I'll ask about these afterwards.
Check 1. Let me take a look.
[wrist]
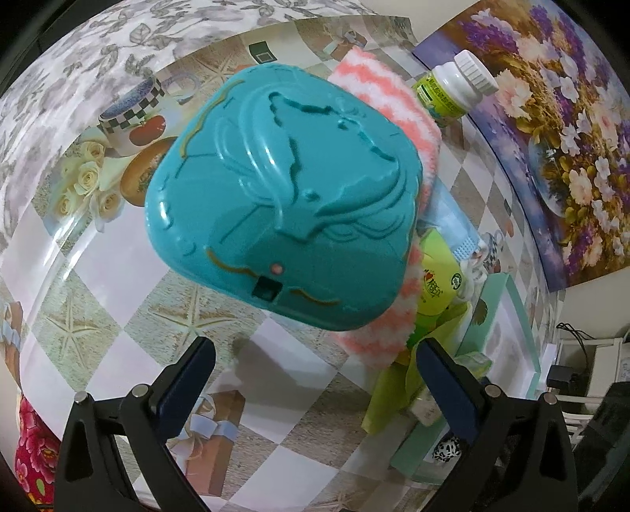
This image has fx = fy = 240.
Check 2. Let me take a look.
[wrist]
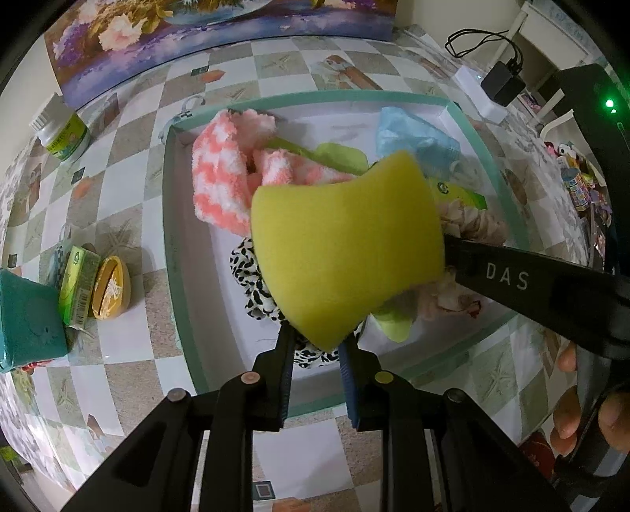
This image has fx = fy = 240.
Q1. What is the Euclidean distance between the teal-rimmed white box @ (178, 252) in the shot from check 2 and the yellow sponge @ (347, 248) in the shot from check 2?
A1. 118 millimetres.

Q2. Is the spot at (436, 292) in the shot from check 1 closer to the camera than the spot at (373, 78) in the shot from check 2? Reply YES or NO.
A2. YES.

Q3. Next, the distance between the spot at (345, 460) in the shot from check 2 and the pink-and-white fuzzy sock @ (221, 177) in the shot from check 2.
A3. 209 millimetres.

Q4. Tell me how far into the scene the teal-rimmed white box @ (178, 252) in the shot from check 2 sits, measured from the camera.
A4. 147 millimetres.

